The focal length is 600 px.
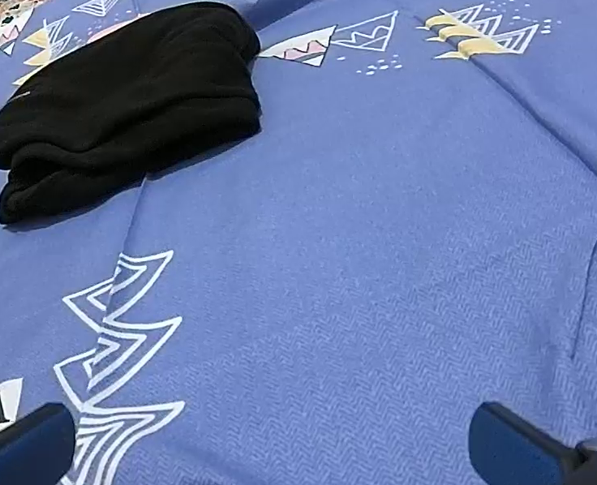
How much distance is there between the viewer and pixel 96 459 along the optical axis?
0.687 ft

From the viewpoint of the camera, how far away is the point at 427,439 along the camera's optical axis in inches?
7.29

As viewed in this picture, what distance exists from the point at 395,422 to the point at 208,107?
0.29 m

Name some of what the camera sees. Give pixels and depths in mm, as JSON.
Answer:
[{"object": "sheet", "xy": [446, 231], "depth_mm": 265}]

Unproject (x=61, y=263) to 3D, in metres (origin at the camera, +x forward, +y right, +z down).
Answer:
(0.380, -0.158, 0.014)

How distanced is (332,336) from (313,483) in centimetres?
6.8

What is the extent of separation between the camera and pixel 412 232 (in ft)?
0.90

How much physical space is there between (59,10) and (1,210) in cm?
35.9

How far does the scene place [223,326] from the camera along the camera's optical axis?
27.1cm

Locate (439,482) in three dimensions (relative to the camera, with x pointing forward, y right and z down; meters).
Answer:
(0.171, 0.044, 0.073)

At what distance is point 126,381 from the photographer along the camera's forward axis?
260 mm

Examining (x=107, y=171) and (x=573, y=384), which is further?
(x=107, y=171)

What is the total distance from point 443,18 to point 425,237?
28.8cm

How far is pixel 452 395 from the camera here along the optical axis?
0.20 metres

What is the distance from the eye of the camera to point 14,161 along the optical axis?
43.1 cm

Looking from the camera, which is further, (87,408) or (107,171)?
(107,171)

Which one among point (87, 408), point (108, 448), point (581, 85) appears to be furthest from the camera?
point (581, 85)

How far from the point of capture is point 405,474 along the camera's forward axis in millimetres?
178
